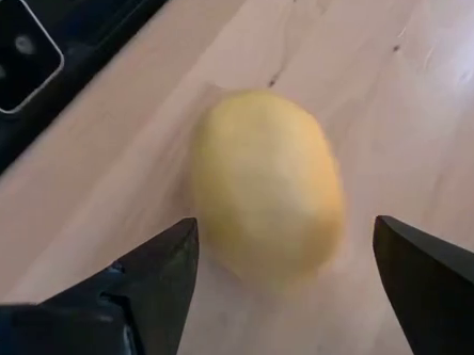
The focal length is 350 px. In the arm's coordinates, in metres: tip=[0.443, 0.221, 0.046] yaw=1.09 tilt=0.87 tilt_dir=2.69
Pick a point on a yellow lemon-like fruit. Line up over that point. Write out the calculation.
Yellow lemon-like fruit: at (290, 242)
Where the gripper would land: (284, 237)
Offset right in the picture ≈ 0.002 m
Offset up in the picture ≈ -0.004 m
Picture right, in the arm's axes = (cos(yaw), sin(yaw)) = (cos(1.09), sin(1.09)) = (0.462, 0.887)
Picture up, in the arm's axes = (-sin(yaw), cos(yaw)) = (-0.887, 0.462)
Move = offset right × picture right + offset up × picture up = 0.002 × (0.462, 0.887) + (-0.004) × (-0.887, 0.462) = (0.004, 0.000) m
Target = tip + move = (0.443, 0.221) + (0.004, 0.000) = (0.447, 0.221) m
Length of the move = √(0.004² + 0.000²) = 0.004 m
Already lined up (within 0.02 m)? 0.004 < 0.02, so yes
